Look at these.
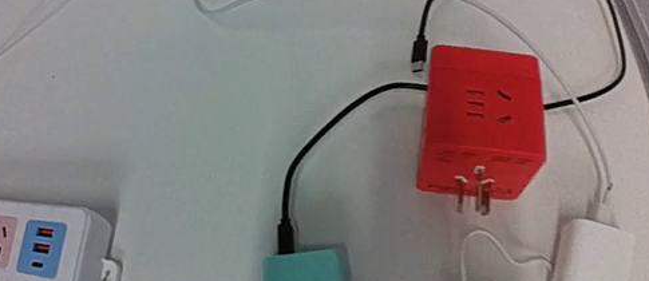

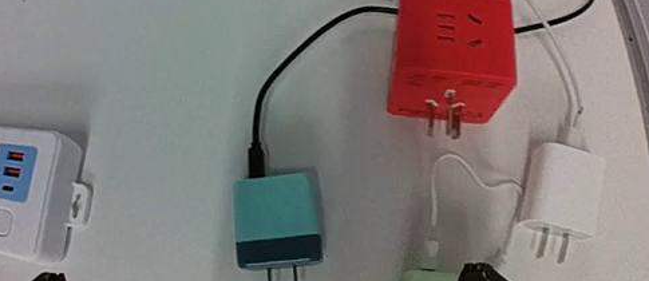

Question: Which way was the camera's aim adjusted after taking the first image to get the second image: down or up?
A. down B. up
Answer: A

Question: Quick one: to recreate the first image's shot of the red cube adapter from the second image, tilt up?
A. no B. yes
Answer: B

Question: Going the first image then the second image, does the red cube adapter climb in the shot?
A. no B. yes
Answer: B

